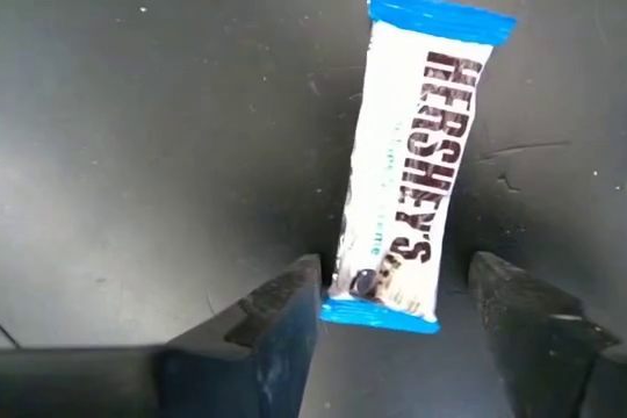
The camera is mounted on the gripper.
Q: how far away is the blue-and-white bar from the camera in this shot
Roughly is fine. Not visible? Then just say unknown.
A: 9 cm
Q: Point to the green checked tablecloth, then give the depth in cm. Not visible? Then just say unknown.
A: unknown
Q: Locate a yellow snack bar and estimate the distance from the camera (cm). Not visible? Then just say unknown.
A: unknown
